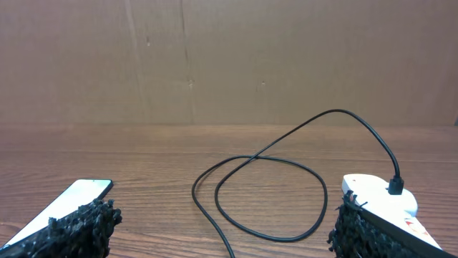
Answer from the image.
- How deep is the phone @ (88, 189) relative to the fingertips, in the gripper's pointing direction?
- 25.2cm.
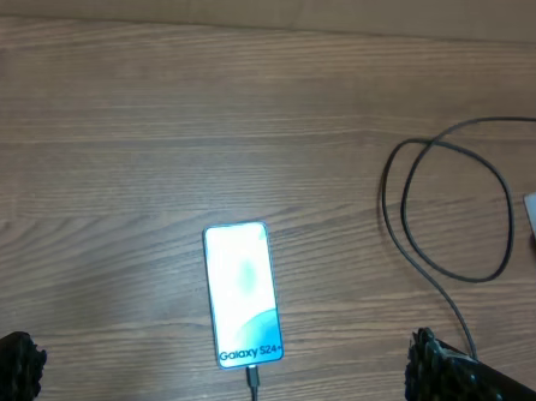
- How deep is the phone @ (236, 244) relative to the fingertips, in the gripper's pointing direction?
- 32.4cm.
